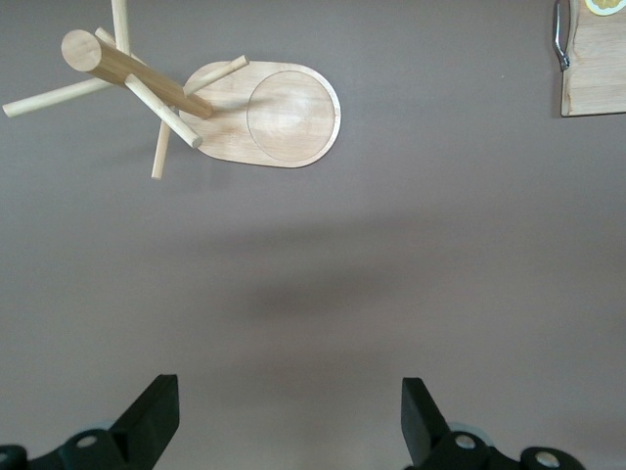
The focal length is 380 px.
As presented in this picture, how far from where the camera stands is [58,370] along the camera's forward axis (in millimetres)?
596

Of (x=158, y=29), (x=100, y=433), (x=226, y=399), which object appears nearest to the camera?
(x=100, y=433)

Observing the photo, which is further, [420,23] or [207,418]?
[207,418]

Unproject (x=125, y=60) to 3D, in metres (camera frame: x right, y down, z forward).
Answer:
(-0.142, -0.133, 0.280)

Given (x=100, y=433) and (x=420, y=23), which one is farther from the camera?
(x=420, y=23)

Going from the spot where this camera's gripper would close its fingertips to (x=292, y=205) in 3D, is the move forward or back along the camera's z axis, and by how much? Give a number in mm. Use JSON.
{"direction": "forward", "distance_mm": 385}

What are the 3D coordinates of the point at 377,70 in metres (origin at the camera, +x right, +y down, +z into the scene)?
(0.083, -0.230, 0.514)

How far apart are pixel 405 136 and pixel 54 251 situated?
53.9cm

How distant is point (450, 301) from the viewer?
584mm

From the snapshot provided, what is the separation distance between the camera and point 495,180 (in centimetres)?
54.7

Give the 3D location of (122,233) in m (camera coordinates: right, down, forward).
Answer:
(-0.284, -0.008, 0.554)

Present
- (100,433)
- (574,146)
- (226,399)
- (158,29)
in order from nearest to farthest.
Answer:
(100,433)
(158,29)
(574,146)
(226,399)

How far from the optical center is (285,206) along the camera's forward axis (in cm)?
55.0

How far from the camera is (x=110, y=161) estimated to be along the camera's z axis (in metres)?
0.53

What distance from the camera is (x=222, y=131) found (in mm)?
524

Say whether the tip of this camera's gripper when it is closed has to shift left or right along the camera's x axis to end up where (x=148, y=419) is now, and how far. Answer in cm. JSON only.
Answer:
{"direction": "left", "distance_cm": 4.5}

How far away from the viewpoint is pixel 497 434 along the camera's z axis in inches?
24.98

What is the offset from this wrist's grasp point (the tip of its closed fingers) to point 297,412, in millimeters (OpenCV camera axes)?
(-20, 222, 455)

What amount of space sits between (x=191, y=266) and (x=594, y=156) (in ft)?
2.00

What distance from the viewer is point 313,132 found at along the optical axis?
522 millimetres

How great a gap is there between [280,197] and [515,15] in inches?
15.78

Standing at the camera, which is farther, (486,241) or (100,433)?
(486,241)

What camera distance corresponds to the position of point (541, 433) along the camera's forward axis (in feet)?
2.09

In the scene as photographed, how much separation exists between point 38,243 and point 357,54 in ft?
1.75

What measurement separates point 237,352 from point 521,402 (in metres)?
0.47

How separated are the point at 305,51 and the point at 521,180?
35.7 centimetres

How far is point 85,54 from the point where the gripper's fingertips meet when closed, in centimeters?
25.1
